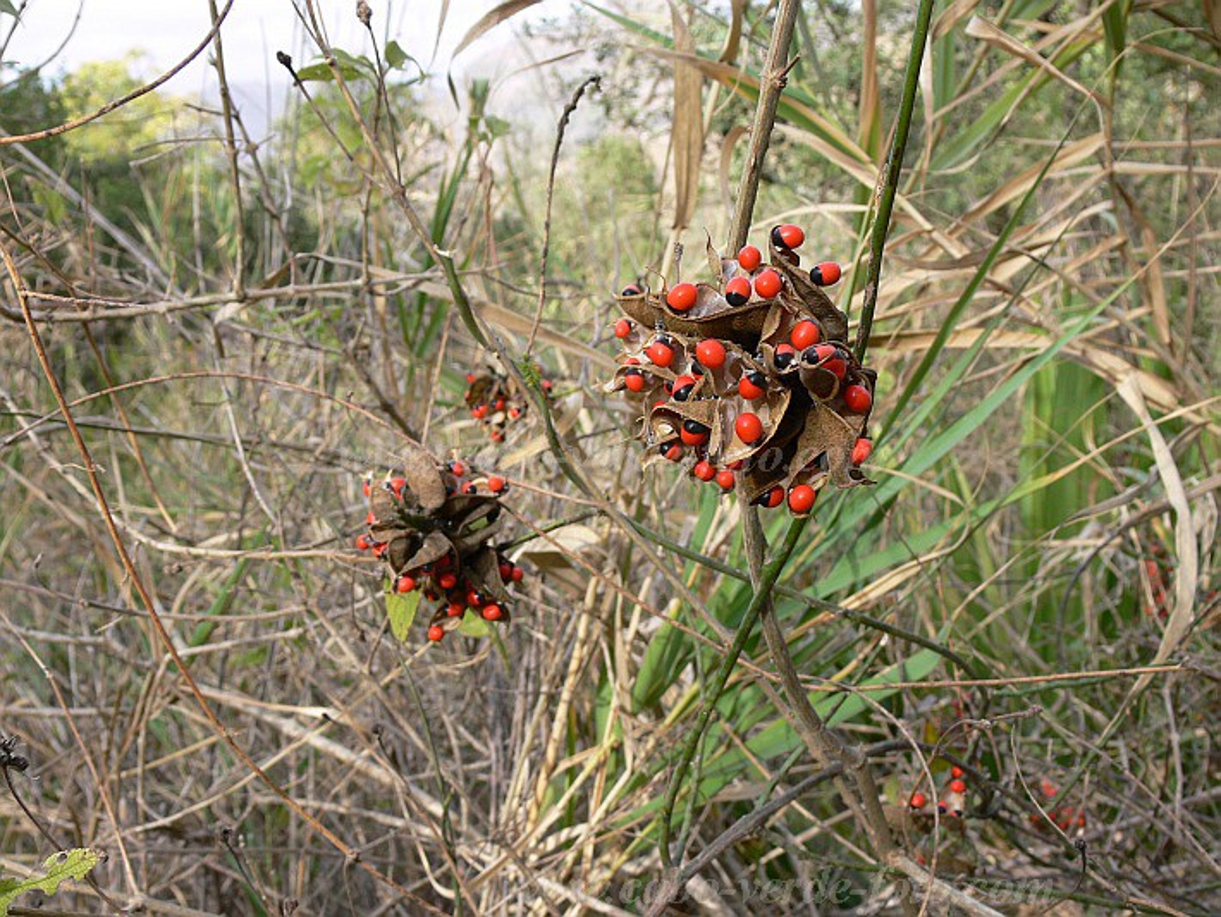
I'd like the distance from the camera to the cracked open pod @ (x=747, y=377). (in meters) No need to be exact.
0.29
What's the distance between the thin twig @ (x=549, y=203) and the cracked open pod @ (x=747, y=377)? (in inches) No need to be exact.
5
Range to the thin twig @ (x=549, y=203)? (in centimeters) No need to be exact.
41
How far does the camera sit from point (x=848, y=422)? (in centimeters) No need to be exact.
29
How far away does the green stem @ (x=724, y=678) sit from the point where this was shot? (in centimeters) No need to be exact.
33
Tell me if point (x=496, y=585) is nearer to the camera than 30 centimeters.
no
